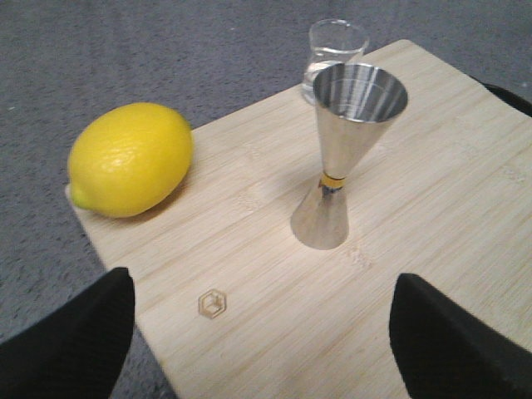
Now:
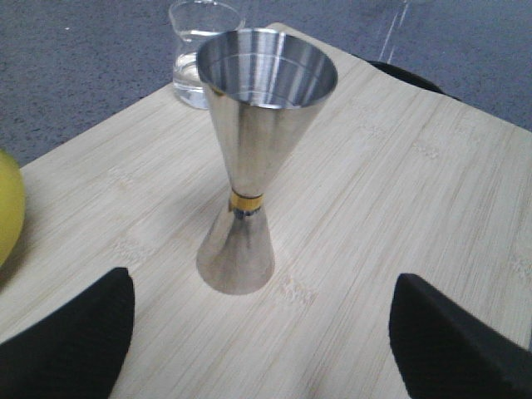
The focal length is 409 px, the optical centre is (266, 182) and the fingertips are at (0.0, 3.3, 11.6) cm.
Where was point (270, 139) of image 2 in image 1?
[352, 142]
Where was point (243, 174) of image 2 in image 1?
[332, 162]
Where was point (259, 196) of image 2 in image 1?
[341, 179]
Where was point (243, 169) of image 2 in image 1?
[332, 158]
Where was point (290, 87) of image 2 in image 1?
[376, 105]
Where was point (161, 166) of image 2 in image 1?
[280, 147]
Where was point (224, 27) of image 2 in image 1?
[352, 45]
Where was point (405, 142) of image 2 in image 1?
[495, 163]
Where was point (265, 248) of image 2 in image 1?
[341, 220]
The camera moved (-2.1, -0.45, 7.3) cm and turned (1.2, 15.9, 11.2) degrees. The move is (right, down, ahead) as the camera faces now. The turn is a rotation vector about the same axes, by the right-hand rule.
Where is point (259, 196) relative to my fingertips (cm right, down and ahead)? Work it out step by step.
In image 1: (341, 179)
Lens distortion: small
Without the rotation = (341, 179) rotated by (-1.2, -15.9, -11.2) degrees = (226, 184)
Disparity in x = 226 - 259 = -33 px
Pixels from centre = 226 - 266 = -40 px
Depth = (focal length × move right - pixels from centre × move ahead) / disparity = (409 × (-2.1) - (-40) × 7.3) / (-33) = (-858.9 - (-292)) / (-33) = -566.9 / (-33) = 17.2 cm
Right of the camera = (x - centre x) × depth / focal length = (259 - 266) × 17.2 / 409 = -0.3 cm
Down from the camera = (y - centre y) × depth / focal length = (196 - 182) × 17.2 / 409 = 0.6 cm
Offset = (right, down, depth) - fingertips = (-0.3, 0.6, 17.2) - (0.0, 3.3, 11.6) = (-0.3, -2.7, 5.6) cm
If I closed now, would that point be between the fingertips? no
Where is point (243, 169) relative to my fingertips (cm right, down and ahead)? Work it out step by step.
In image 1: (332, 158)
Lens distortion: small
Without the rotation = (332, 158) rotated by (-1.2, -15.9, -11.2) degrees = (213, 165)
Disparity in x = 213 - 243 = -30 px
Pixels from centre = 213 - 266 = -53 px
Depth = (focal length × move right - pixels from centre × move ahead) / disparity = (409 × (-2.1) - (-53) × 7.3) / (-30) = (-858.9 - (-386.9)) / (-30) = -472 / (-30) = 15.7 cm
Right of the camera = (x - centre x) × depth / focal length = (243 - 266) × 15.7 / 409 = -0.9 cm
Down from the camera = (y - centre y) × depth / focal length = (169 - 182) × 15.7 / 409 = -0.5 cm
Offset = (right, down, depth) - fingertips = (-0.9, -0.5, 15.7) - (0.0, 3.3, 11.6) = (-0.9, -3.8, 4.1) cm
If I closed now, would that point be between the fingertips? no
